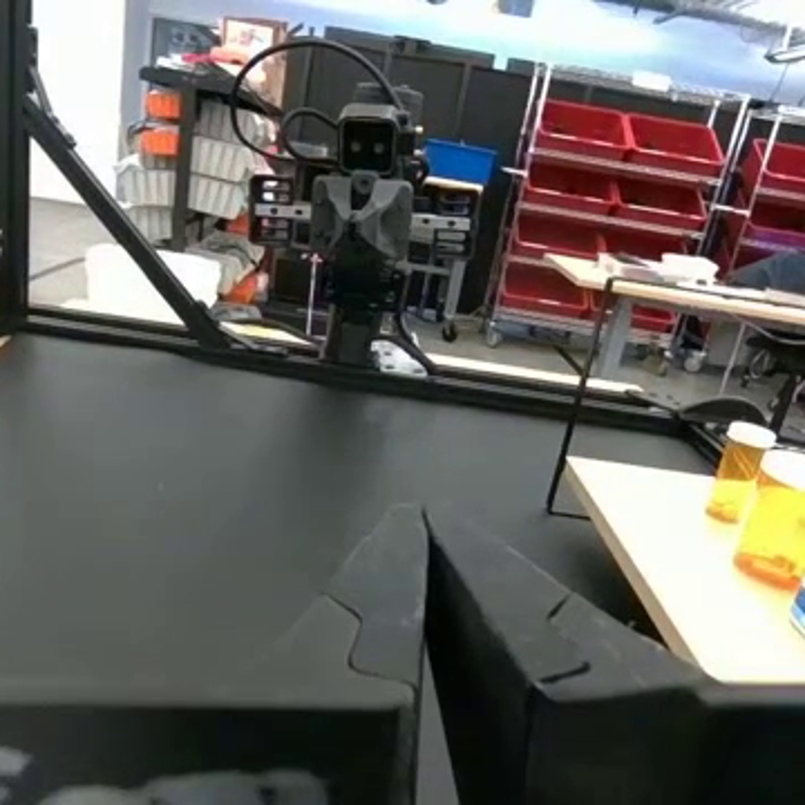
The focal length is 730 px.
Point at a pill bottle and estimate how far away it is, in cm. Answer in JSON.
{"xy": [750, 437], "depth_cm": 45.5}
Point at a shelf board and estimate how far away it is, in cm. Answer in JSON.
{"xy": [640, 171], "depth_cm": 420.1}
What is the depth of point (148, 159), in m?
2.612
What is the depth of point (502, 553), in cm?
8.5
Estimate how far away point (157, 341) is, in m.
0.746
